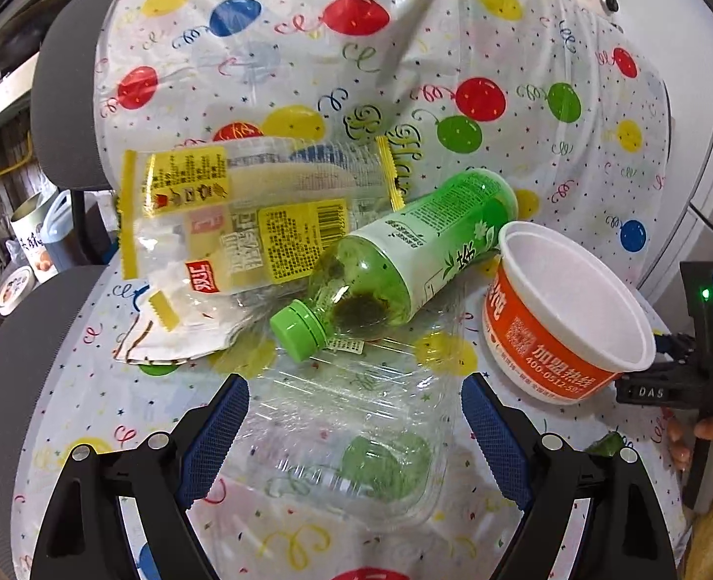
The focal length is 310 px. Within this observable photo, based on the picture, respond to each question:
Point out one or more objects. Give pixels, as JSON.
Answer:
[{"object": "clear ribbed plastic clamshell box", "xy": [351, 435]}, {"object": "tin", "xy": [29, 237]}]

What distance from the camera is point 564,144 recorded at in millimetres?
232

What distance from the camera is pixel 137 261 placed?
144 mm

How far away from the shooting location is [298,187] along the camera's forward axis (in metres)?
0.192

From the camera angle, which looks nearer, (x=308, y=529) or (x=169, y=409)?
(x=308, y=529)

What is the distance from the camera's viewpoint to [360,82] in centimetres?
18.5

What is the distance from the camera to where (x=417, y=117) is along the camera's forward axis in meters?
0.219

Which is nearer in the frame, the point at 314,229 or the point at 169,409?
the point at 169,409

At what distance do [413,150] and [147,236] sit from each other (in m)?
0.212

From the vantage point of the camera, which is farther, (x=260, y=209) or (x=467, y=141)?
(x=467, y=141)

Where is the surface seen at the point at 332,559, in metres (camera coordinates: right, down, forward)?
(-0.011, 0.122, 0.098)

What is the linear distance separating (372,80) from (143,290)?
263 mm

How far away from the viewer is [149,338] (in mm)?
183

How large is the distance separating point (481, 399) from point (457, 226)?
0.123m

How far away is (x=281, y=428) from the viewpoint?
0.151 meters

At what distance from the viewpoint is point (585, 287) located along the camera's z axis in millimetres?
206

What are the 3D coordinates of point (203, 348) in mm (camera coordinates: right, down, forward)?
(-91, 35, 163)

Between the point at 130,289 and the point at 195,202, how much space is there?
0.496ft
